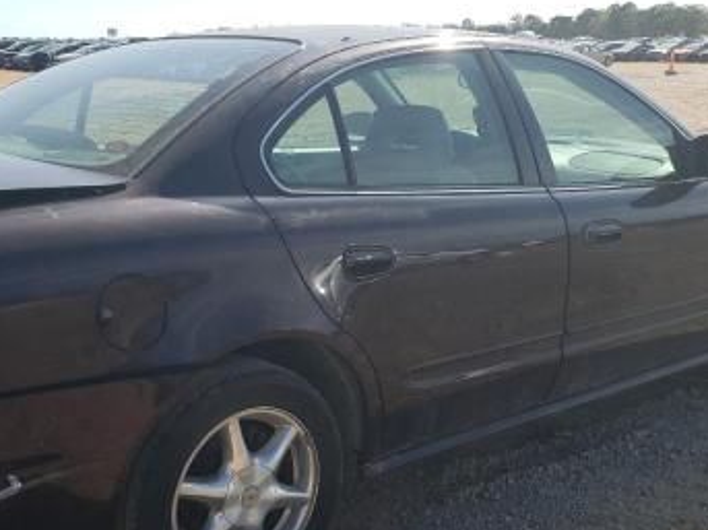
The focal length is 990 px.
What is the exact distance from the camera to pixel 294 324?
108 inches

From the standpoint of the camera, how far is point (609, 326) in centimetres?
386

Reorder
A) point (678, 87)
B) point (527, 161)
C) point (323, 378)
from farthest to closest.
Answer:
point (678, 87) > point (527, 161) > point (323, 378)

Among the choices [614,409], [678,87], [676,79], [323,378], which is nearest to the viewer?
[323,378]

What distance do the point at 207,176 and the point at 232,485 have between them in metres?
0.87

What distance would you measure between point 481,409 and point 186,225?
1388 millimetres

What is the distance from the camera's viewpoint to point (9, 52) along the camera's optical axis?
49.5 meters

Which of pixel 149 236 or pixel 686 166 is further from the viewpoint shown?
pixel 686 166

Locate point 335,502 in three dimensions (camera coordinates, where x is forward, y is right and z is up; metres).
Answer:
(2.99, -0.06, -0.73)

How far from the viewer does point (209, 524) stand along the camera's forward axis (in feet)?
8.96

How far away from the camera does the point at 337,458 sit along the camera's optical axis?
2950 mm

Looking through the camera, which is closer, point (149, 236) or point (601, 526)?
point (149, 236)

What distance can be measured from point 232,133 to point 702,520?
85.2 inches

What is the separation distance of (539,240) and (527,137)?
41 cm

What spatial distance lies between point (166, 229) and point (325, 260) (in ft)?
1.69

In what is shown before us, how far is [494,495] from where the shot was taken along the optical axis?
3.67 metres

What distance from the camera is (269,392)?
2714mm

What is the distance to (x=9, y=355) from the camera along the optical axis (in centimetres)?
224

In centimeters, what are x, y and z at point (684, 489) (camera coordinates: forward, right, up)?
(381, 124, -85)

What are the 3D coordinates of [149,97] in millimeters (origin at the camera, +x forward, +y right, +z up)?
(3089, -638, 520)

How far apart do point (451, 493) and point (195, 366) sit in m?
1.49

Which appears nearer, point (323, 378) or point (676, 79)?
point (323, 378)

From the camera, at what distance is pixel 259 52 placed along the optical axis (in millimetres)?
3238
